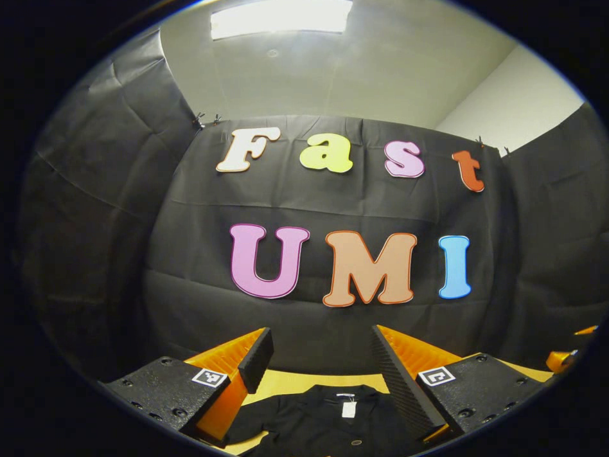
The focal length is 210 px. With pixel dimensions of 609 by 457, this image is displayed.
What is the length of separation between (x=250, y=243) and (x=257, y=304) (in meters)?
0.249

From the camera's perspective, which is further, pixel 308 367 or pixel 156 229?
pixel 156 229

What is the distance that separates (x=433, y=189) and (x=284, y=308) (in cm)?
79.6

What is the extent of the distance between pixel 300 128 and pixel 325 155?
23.3 cm

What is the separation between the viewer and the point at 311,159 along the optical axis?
81.3 cm

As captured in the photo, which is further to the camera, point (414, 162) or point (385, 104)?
point (385, 104)

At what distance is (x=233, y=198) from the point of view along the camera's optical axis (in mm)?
799

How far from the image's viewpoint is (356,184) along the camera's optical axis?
762 mm

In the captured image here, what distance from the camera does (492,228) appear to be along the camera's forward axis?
636mm

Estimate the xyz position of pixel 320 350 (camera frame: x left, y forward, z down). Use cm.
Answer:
(-4.4, 58.6, 47.9)

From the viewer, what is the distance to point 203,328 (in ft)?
2.031

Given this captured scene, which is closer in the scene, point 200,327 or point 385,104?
point 200,327

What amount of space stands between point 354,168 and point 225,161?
0.585m

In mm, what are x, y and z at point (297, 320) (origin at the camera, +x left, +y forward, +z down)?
(31, 623, 351)

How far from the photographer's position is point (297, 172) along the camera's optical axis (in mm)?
803

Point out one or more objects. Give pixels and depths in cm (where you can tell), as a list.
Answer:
- wooden table (291, 381): 49.4 cm
- white label (349, 409)
- black button-front garment (322, 423)

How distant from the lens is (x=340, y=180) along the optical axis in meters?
0.772

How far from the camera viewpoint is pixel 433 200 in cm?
70.9
